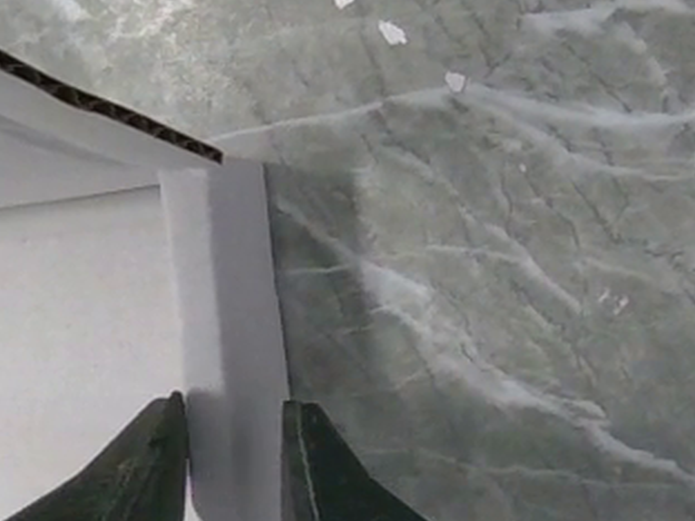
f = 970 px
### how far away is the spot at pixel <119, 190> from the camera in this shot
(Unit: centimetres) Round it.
18 centimetres

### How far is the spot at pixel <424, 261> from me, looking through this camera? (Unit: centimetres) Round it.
16 centimetres

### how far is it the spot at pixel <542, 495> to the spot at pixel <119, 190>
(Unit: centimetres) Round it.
9 centimetres

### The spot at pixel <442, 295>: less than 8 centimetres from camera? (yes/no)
no

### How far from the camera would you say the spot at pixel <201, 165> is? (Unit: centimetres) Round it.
15 centimetres

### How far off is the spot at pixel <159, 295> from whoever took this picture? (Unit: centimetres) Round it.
18 centimetres

